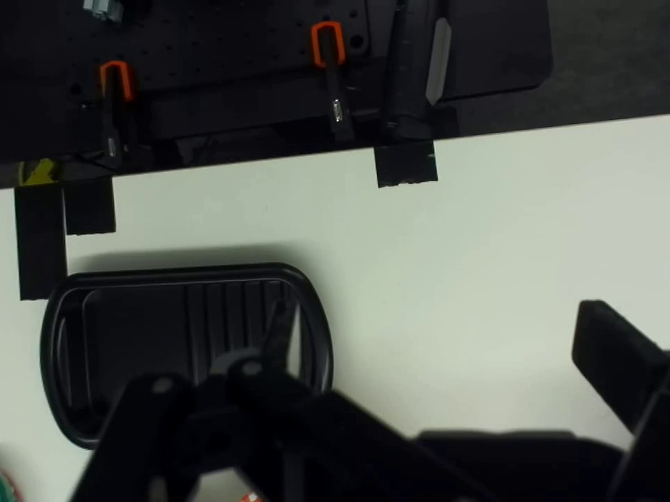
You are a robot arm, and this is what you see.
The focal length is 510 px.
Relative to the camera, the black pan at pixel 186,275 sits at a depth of 45.0cm.
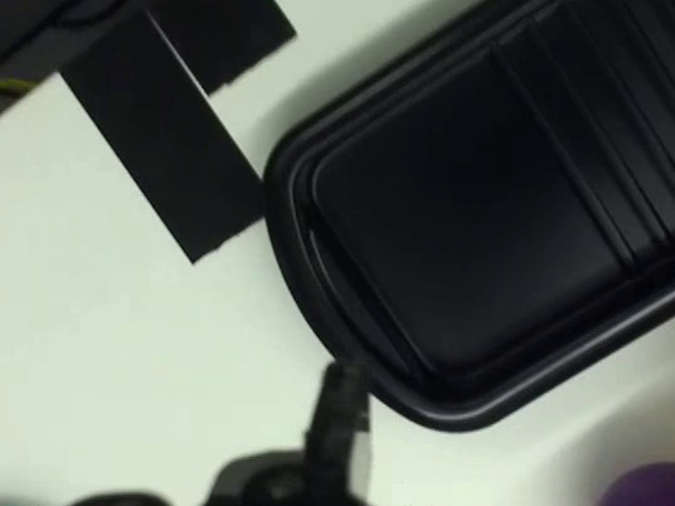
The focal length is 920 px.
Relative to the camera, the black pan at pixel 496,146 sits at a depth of 40.8cm.
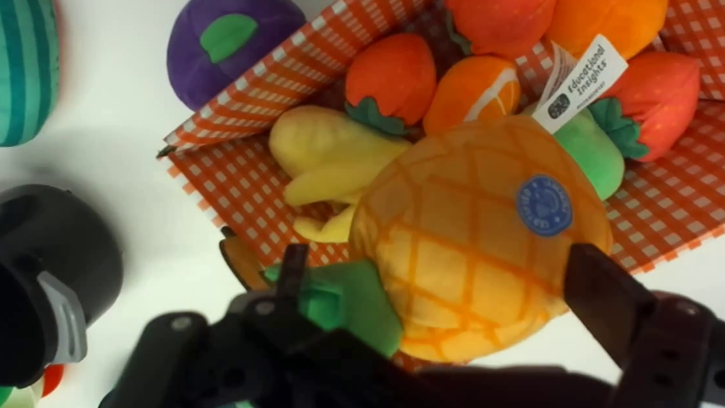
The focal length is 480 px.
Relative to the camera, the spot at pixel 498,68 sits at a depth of 24.6cm.
